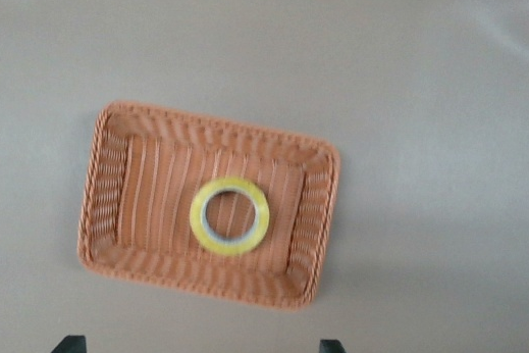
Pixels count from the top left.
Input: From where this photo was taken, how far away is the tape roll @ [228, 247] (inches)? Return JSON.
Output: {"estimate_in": 23.2}
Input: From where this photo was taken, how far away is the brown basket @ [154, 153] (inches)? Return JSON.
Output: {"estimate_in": 23.9}
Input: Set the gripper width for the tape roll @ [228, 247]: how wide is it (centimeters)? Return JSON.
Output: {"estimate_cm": 11.7}
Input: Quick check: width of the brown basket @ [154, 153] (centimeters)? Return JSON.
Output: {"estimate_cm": 34.4}
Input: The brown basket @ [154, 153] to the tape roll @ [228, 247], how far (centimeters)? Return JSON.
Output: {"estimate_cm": 18.3}
